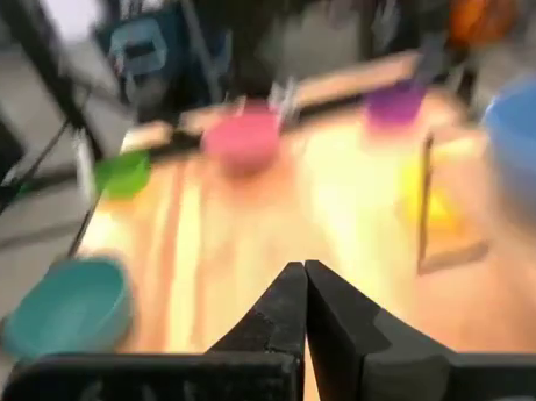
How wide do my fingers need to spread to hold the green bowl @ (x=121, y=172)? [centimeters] 10.9 cm
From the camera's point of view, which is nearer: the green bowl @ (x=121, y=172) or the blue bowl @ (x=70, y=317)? the blue bowl
